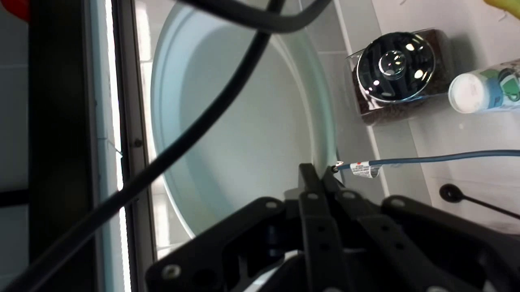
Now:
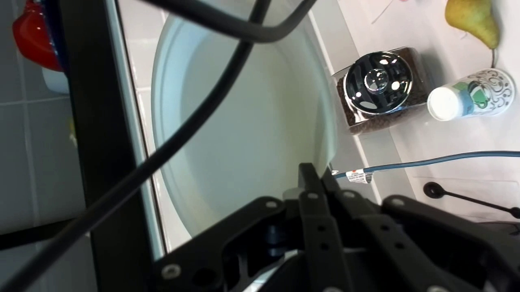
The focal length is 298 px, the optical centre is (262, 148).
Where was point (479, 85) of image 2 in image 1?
[513, 73]
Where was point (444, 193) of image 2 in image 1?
[462, 197]
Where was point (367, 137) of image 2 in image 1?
[383, 129]
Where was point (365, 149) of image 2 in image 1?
[378, 142]
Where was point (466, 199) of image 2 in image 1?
[486, 206]
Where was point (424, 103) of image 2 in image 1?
[446, 92]
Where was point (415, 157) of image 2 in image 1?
[433, 153]
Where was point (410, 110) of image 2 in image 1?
[430, 100]
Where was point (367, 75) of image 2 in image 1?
[382, 58]
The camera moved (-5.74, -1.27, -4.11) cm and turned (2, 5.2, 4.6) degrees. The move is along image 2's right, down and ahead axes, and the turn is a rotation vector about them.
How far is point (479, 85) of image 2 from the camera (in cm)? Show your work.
Match in image 1: (513, 73)
Lens distortion: small
Corrected for the turn = (513, 73) rotated by (-2, -5.2, -4.6) degrees = (462, 71)
Shift in x = 462 - 479 = -17 px
Pixels from centre = 462 - 262 = 200 px
Depth = (focal length * move right - pixels from centre * move ahead) / shift = (298 * (-5.74) - 200 * (-4.11)) / (-17) = (-1710.52 - (-822)) / (-17) = -888.52 / (-17) = 52.3 cm
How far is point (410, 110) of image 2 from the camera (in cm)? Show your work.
Match in image 1: (430, 100)
Lens distortion: small
Corrected for the turn = (430, 100) rotated by (-2, -5.2, -4.6) degrees = (392, 101)
Shift in x = 392 - 410 = -18 px
Pixels from centre = 392 - 262 = 130 px
Depth = (focal length * move right - pixels from centre * move ahead) / shift = (298 * (-5.74) - 130 * (-4.11)) / (-18) = (-1710.52 - (-534.3)) / (-18) = -1176.22 / (-18) = 65.3 cm
